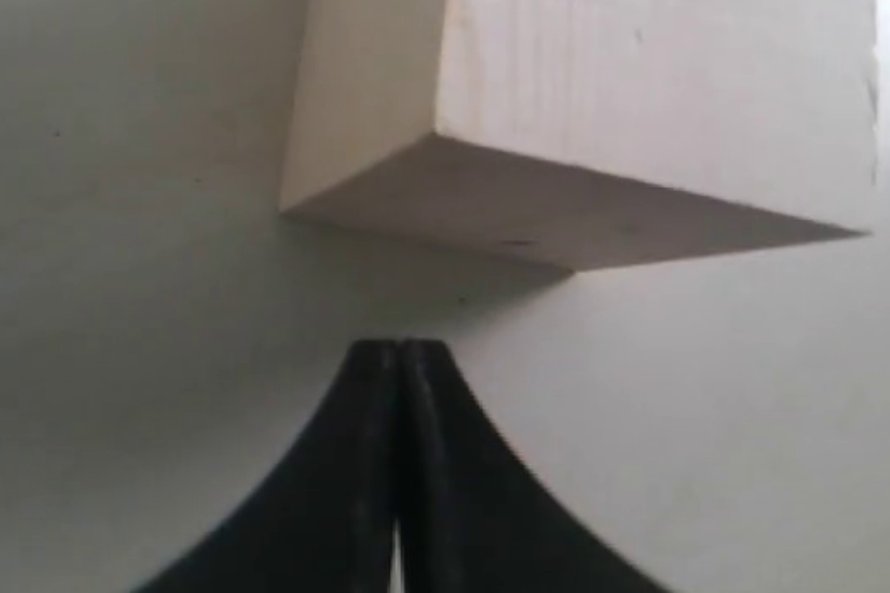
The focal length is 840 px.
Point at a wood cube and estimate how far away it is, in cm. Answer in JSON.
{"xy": [589, 55], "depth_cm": 12.0}
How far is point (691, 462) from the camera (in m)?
0.208
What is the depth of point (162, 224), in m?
0.171
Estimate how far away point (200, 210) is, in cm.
17.4
